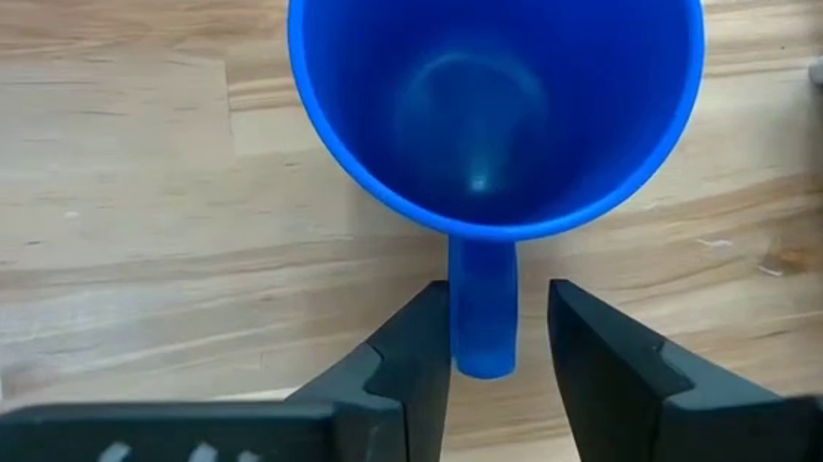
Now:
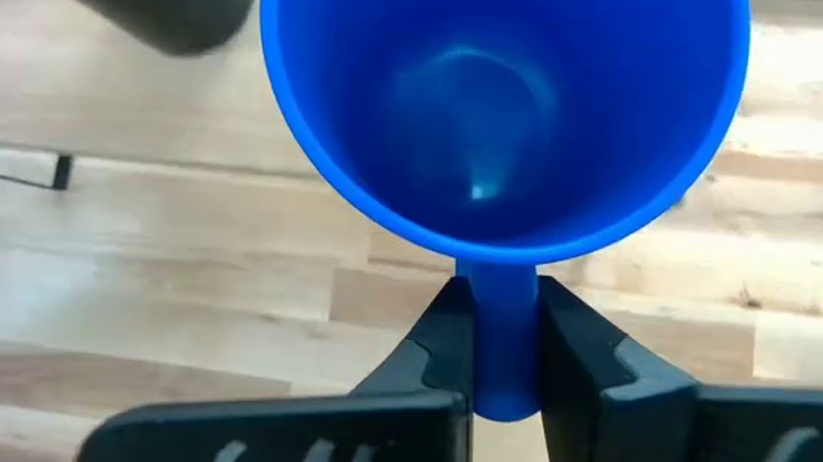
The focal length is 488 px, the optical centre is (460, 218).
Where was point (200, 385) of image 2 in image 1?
out of view
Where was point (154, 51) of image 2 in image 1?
out of view
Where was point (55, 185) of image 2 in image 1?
out of view
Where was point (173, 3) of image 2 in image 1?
out of view
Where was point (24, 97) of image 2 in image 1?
out of view
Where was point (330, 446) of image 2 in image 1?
on the gripper
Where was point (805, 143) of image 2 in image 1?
out of view
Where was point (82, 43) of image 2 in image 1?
out of view
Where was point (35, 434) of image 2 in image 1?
out of view
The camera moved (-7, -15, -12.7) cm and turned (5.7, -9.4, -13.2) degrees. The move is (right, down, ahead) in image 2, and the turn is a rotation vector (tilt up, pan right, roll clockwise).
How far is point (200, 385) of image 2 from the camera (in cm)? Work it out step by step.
Same point in image 1: out of view, so can't triangulate
Estimated depth ≈ 34.1 cm
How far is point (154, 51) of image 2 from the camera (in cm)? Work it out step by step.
Same point in image 1: out of view, so can't triangulate
Estimated depth ≈ 21.8 cm
